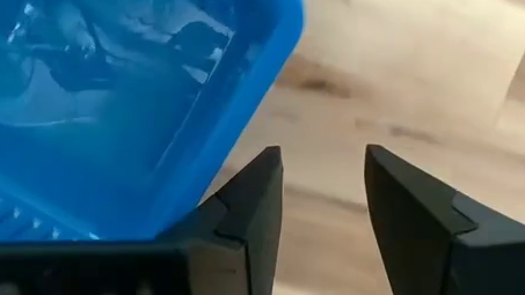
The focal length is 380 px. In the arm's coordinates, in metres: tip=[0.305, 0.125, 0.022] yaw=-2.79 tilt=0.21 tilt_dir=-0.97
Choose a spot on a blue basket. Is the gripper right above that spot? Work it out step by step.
Blue basket: at (110, 22)
Going straight down, the gripper lands at: (320, 131)
Offset right in the picture ≈ -0.077 m
Offset up in the picture ≈ 0.041 m
Picture right, in the arm's axes = (cos(yaw), sin(yaw)) = (cos(-2.79), sin(-2.79)) = (-0.939, -0.344)
Picture up, in the arm's axes = (-sin(yaw), cos(yaw)) = (0.344, -0.939)
Move = offset right × picture right + offset up × picture up = -0.077 × (-0.939, -0.344) + 0.041 × (0.344, -0.939) = (0.086, -0.012) m
Goal = tip + move = (0.305, 0.125) + (0.086, -0.012) = (0.391, 0.113) m
Length of the move = √(0.086² + (-0.012)²) = 0.087 m
Lined up (within 0.02 m)? 0.087 ≥ 0.02, so no
